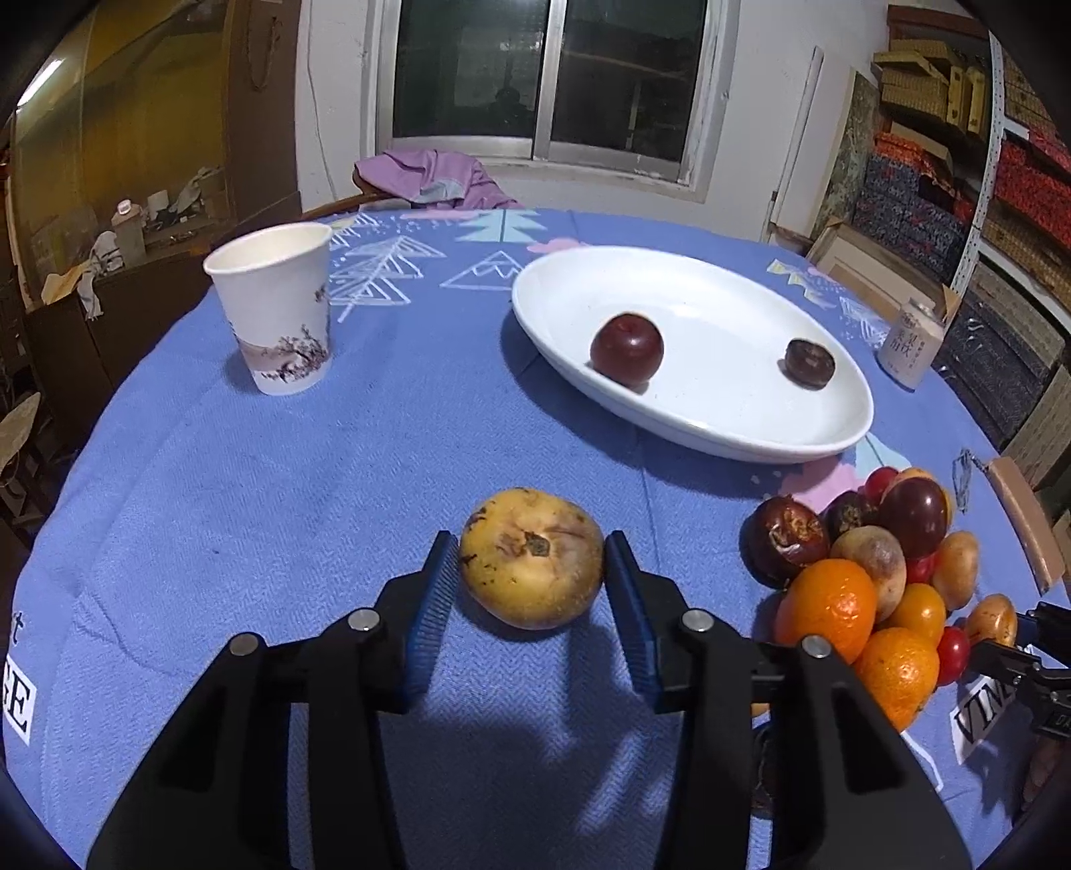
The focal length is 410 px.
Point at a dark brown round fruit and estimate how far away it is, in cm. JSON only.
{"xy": [626, 349], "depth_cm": 19.7}
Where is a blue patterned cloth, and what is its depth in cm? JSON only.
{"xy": [217, 508], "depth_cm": 14.3}
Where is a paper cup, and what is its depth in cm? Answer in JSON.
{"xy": [269, 276], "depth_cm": 15.3}
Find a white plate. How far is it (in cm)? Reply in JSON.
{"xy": [719, 394], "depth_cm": 23.1}
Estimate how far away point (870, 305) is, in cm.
95.2
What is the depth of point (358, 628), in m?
0.073
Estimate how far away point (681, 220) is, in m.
1.233
